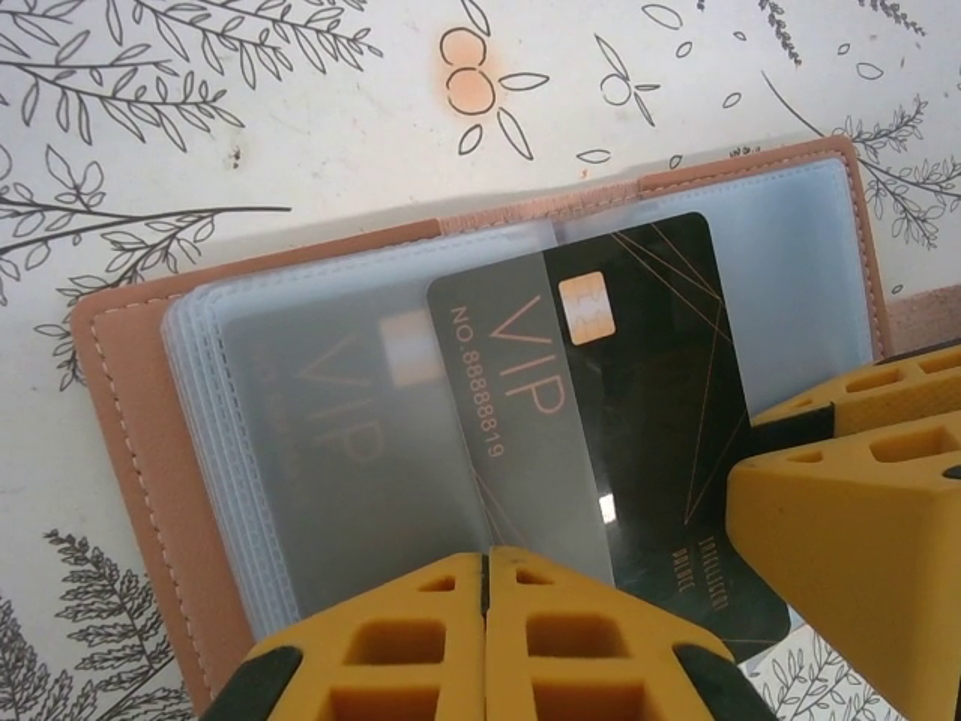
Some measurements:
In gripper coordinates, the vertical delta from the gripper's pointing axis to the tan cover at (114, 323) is 0.038 metres up.
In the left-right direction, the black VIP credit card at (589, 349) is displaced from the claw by 0.017 metres to the right.
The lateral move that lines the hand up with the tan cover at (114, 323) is 0.057 metres to the left.
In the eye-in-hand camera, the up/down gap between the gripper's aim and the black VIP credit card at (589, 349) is 0.031 metres up.
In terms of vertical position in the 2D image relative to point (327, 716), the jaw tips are further up.
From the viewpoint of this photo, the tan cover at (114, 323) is 0.090 metres away.
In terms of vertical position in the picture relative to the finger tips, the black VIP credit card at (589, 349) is further up.
